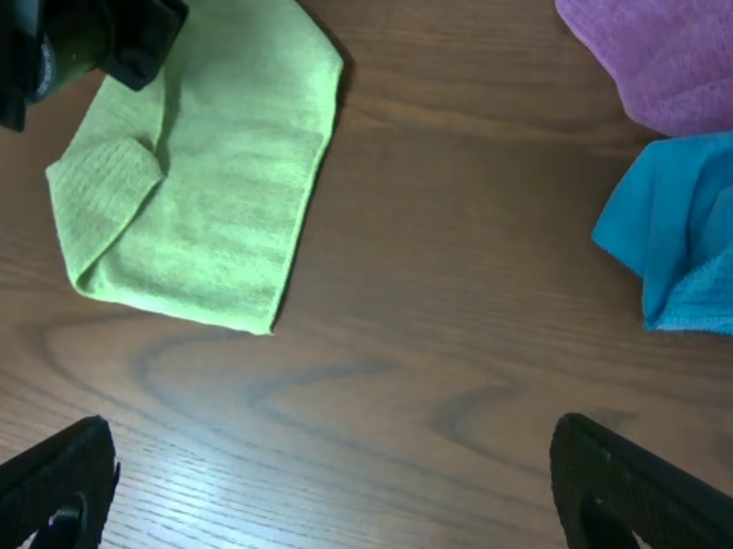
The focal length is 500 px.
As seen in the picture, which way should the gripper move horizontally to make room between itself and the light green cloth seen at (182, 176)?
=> right
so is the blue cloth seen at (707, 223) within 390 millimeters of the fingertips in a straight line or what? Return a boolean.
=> true
